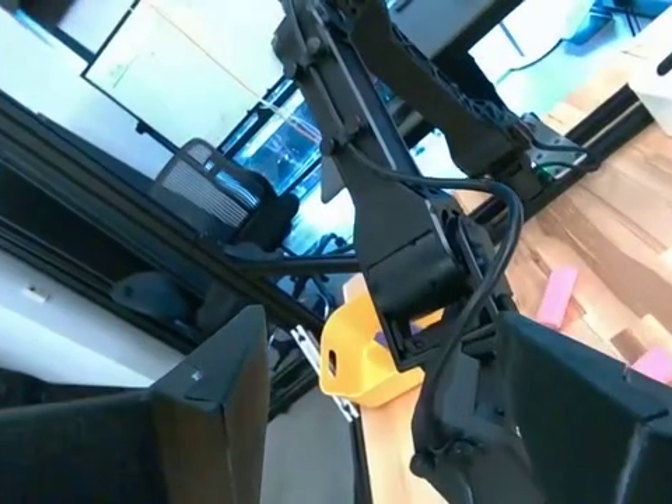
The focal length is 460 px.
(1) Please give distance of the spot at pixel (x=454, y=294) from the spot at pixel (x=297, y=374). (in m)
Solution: The distance is about 0.544 meters.
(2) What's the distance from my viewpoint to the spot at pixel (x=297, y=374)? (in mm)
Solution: Close to 765 millimeters.
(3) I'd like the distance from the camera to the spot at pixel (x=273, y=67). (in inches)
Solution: Roughly 117.7 inches.
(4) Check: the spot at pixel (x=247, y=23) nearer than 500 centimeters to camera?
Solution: yes
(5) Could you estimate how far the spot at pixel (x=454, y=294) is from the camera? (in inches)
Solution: About 10.6 inches from the camera.
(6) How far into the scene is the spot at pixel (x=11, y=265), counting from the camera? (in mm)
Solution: It's about 2719 millimeters away.
